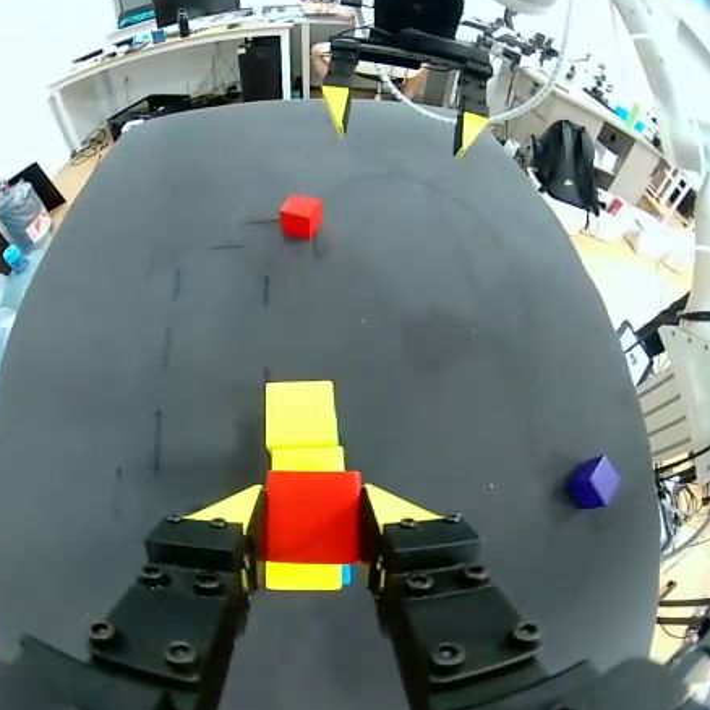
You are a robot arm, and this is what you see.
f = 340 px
### Suppose a depth-based mist overlay is applied to the picture. Which of the red cube located at (302,211) or the purple cube located at (594,483) would be hidden more by the mist?
The red cube

### If you subtract the horizontal image position of the purple cube located at (594,483) from that of the yellow cube located at (299,406), measured from the left edge, is the result positive?
No

### To shift a zoomed-in viewing window from the purple cube located at (594,483) over to the red cube located at (302,211), would the window move right or left?
Left

### Does the purple cube located at (594,483) fail to be nearer the lens than the red cube located at (302,211)?
No

